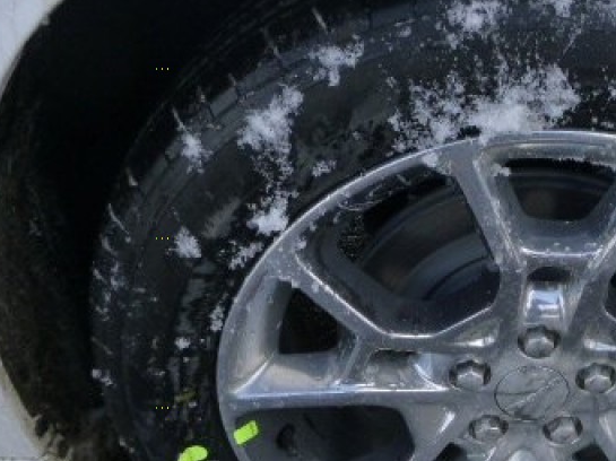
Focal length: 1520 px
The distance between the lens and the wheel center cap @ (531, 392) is 132 centimetres.
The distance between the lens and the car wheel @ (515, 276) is 124 centimetres.
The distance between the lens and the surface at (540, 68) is 117 centimetres.
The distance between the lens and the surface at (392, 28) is 117 centimetres.
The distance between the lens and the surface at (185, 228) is 121 centimetres.
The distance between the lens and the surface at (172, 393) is 130 centimetres.
